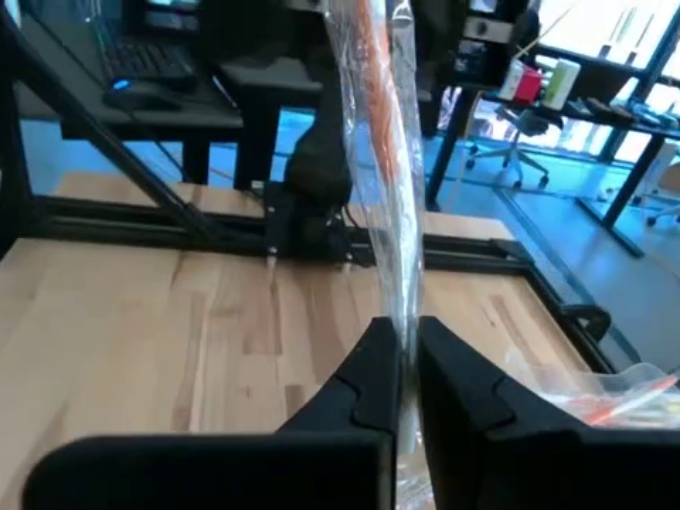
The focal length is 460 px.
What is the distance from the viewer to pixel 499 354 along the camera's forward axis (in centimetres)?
58.0

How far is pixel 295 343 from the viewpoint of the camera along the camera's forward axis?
1.727ft

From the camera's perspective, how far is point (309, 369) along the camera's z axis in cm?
50.1

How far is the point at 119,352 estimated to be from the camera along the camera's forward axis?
470mm

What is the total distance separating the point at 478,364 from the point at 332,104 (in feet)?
1.763

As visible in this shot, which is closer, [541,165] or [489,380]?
[489,380]

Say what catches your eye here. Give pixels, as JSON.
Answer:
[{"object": "toothbrush", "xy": [378, 142]}]

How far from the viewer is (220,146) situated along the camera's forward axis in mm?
922

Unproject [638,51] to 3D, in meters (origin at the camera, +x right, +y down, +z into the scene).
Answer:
(2.564, -1.749, 3.761)

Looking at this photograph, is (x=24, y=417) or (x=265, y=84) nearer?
(x=24, y=417)

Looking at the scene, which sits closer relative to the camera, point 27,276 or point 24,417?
point 24,417

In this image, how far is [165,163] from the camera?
819 millimetres

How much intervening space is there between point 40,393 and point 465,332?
18.55 inches

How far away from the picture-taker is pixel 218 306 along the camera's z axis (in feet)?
1.808

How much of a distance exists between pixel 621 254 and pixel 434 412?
3460mm

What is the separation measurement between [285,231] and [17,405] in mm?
358

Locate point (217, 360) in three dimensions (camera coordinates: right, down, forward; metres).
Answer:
(-0.127, 0.110, 0.486)

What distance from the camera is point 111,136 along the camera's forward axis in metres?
0.531
